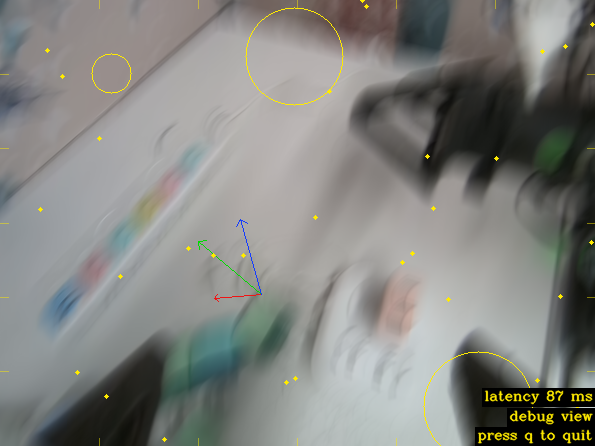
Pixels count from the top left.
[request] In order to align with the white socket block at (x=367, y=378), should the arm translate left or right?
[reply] Right.
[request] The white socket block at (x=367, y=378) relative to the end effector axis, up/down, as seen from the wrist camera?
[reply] Down by 6.6 inches.
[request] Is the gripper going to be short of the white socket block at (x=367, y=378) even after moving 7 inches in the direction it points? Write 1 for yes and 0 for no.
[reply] 0
